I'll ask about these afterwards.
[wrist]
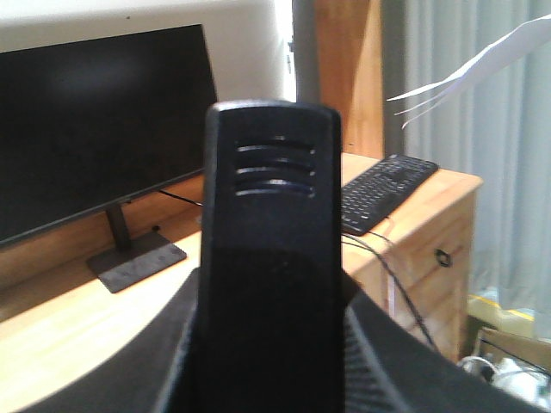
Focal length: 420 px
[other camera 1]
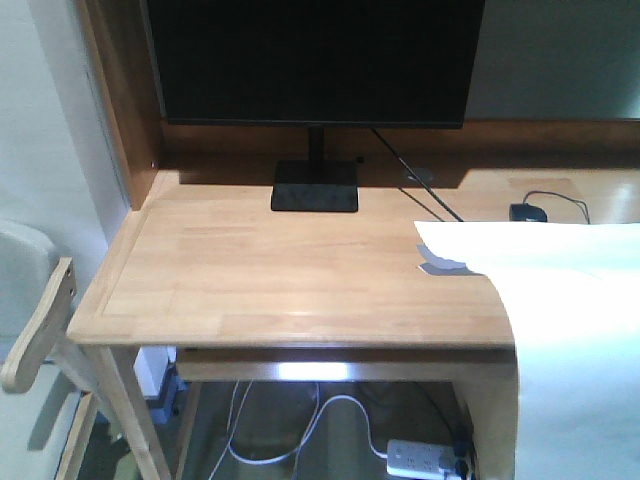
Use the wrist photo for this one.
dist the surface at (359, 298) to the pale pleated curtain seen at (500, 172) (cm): 154.0
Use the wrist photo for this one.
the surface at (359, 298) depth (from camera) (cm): 10.4
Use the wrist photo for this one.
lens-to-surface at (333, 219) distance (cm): 11.1
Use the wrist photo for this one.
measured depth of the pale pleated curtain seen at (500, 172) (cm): 144.1
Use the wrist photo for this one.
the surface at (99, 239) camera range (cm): 100.6
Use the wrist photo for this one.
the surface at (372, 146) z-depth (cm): 133.1
